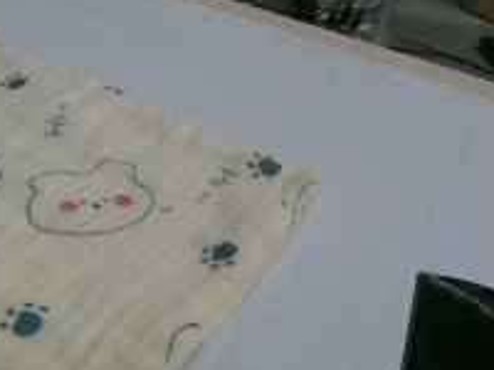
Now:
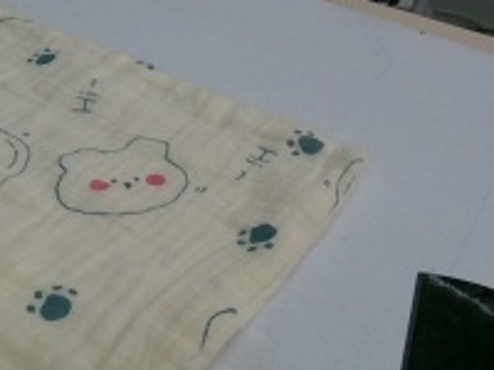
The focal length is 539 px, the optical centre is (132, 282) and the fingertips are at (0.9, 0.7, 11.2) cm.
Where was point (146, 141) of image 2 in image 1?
[114, 163]
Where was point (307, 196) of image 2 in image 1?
[266, 215]
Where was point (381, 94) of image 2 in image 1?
[335, 119]
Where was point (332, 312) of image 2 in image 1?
[289, 325]
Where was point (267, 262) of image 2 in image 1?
[229, 279]
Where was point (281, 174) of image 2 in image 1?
[241, 195]
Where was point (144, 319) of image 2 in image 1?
[112, 334]
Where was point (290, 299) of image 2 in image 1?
[250, 313]
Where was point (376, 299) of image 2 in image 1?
[330, 312]
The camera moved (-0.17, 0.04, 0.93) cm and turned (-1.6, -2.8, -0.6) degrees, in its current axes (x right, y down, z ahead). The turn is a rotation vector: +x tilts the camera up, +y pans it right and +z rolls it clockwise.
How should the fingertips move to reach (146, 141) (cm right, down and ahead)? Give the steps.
Same point in image 1: (114, 163)
Lens distortion: small
With the camera's turn undone = (114, 163) rotated by (1.6, 2.8, 0.6) degrees = (142, 147)
Disparity in y = 147 - 141 = 6 px, too small to triangulate
Estimated depth: about 24.4 cm
Right of the camera = (x - centre x) * depth / focal length = (146 - 132) * 24.4 / 539 = 0.6 cm
Down from the camera = (y - centre y) * depth / focal length = (141 - 282) * 24.4 / 539 = -6.4 cm
From the fingertips = (right, down, depth) - fingertips = (0.6, -6.4, 24.4) - (0.9, 0.7, 11.2) = (-0.3, -7.1, 13.2) cm
If I closed now, would that point be between the fingertips? no
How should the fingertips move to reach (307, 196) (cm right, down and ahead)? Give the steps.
Same point in image 1: (266, 215)
Lens distortion: small
With the camera's turn undone = (266, 215) rotated by (1.6, 2.8, 0.6) degrees = (296, 200)
Disparity in x = 296 - 307 = -11 px
Pixels from centre = 296 - 132 = 164 px
Depth = (focal length * move right - pixels from centre * move ahead) / disparity = (539 * (-0.17) - 164 * 0.93) / (-11) = (-91.63 - 152.52) / (-11) = -244.15 / (-11) = 22.2 cm
Right of the camera = (x - centre x) * depth / focal length = (307 - 132) * 22.2 / 539 = 7.2 cm
Down from the camera = (y - centre y) * depth / focal length = (196 - 282) * 22.2 / 539 = -3.5 cm
From the fingertips = (right, down, depth) - fingertips = (7.2, -3.5, 22.2) - (0.9, 0.7, 11.2) = (6.3, -4.2, 11.0) cm
If I closed now, would that point be between the fingertips? no
